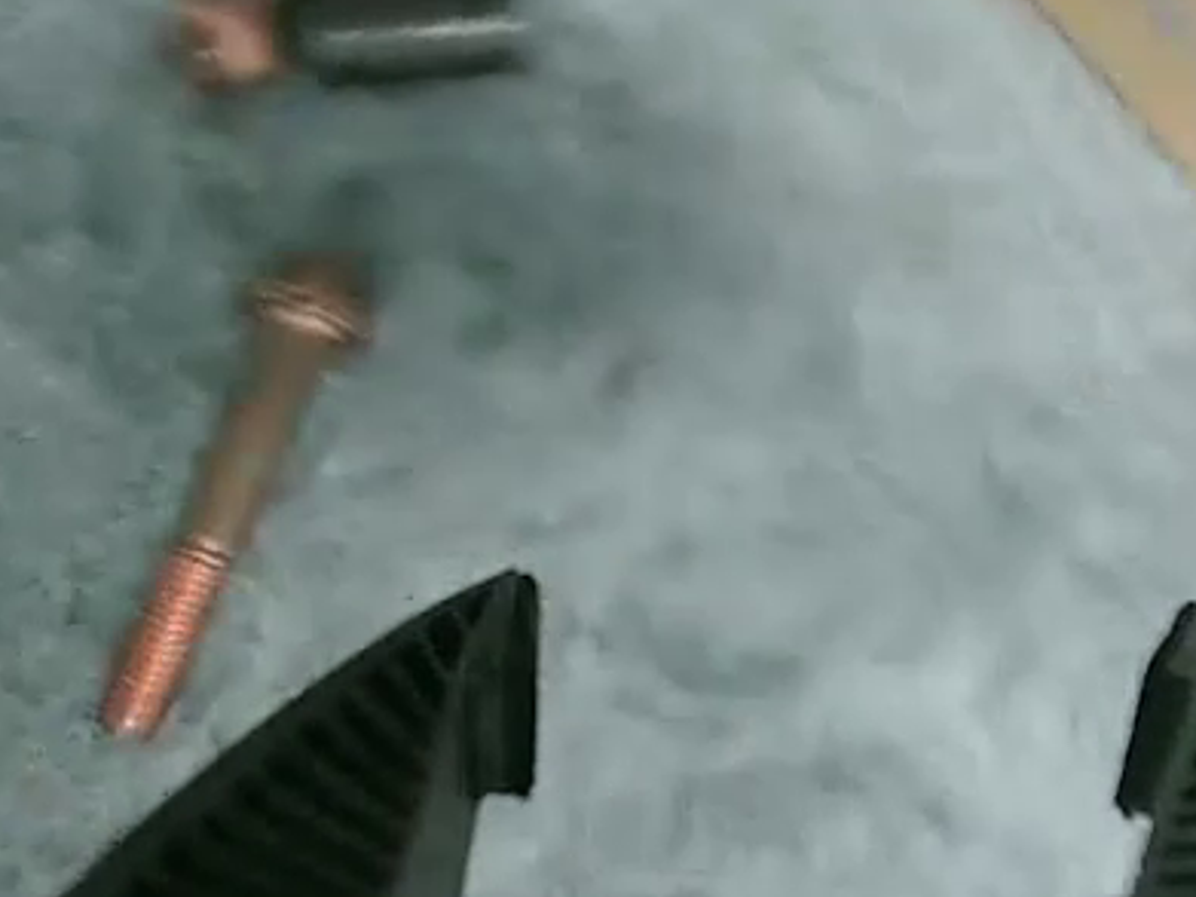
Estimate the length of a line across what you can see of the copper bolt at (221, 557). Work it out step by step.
Physical size ≈ 7.3 cm
Opposite edges: (164, 718), (329, 260)
Size in pixels = √((329 − 164)² + (718 − 260)²) = 487 px
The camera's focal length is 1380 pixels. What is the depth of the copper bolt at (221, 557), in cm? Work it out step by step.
Depth = focal length × physical size ÷ size in pixels = 1380 × 7.3 ÷ 487 = 20.7 cm
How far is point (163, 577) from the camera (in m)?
0.20
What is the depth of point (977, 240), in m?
0.25
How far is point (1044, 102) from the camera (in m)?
0.26
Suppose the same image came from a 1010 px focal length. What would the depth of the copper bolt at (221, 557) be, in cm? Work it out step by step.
Depth = focal length × physical size ÷ size in pixels = 1010 × 7.3 ÷ 487 = 15.1 cm
